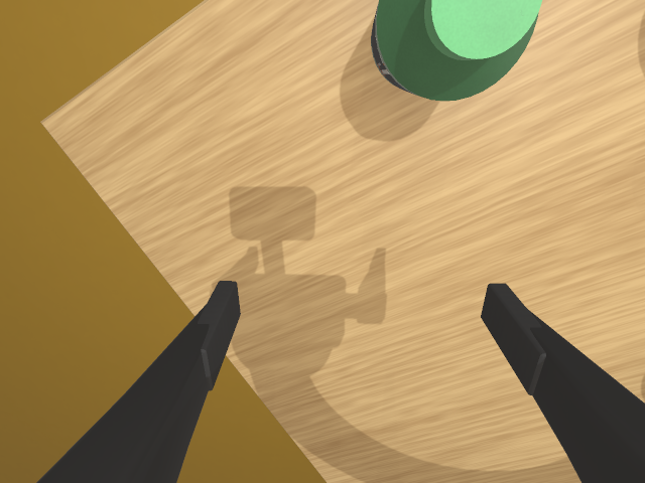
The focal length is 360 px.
What is the Euclidean distance between the bottle at (454, 35) and the surface at (48, 94)?
A) 6064 millimeters
B) 1491 millimeters
C) 3007 millimeters
B)
Is the gap between the camera and the bottle at (454, 35) smaller than 200 millimeters?
A) Yes
B) No
A)
the depth at the surface at (474, 136)?
A) 228 millimeters
B) 323 millimeters
A)
